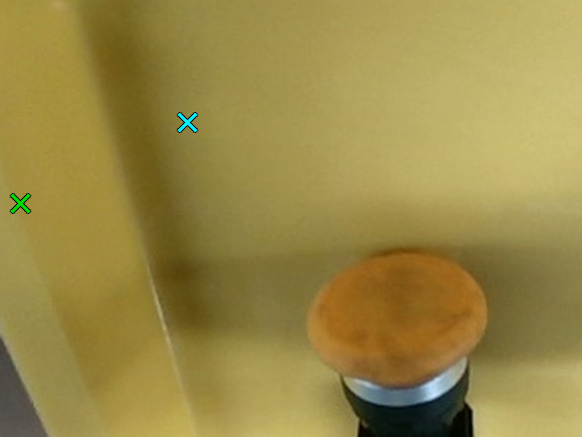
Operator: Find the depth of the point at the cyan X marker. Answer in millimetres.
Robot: 169 mm.
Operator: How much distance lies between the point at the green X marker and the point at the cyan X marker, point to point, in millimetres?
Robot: 37 mm.
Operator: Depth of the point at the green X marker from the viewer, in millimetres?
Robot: 157 mm.
